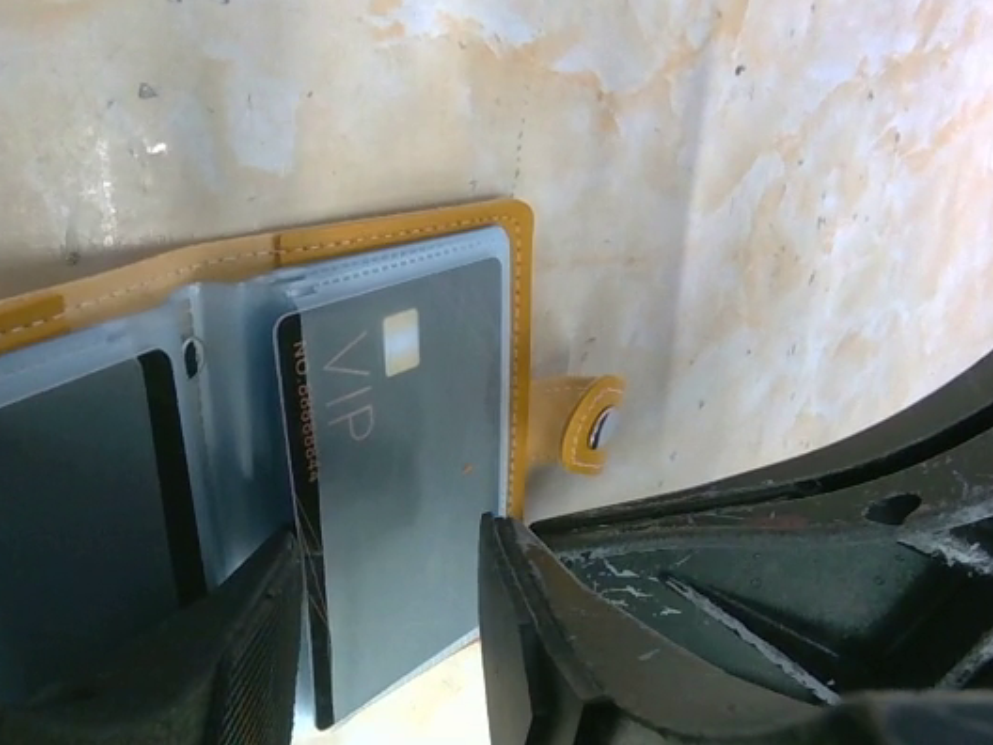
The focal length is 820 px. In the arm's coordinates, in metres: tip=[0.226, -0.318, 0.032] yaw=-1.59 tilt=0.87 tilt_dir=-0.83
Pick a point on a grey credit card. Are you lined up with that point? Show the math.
Grey credit card: pixel (392, 356)
Spot straight below the gripper: (374, 523)
Offset right in the image: about 0.003 m
Offset up in the image: about 0.032 m
Image right, in the arm's axes = (cos(yaw), sin(yaw)) = (cos(-1.59), sin(-1.59)) = (-0.019, -1.000)
Image up, in the arm's axes = (-sin(yaw), cos(yaw)) = (1.000, -0.019)
Move = offset right * image right + offset up * image up = 0.003 * (-0.019, -1.000) + 0.032 * (1.000, -0.019) = (0.032, -0.004) m
Target = tip + move = (0.226, -0.318) + (0.032, -0.004) = (0.258, -0.322) m
Length of the move = sqrt(0.032^2 + (-0.004)^2) = 0.032 m
Lined up (within 0.02 m)? 0.032 >= 0.02, so no
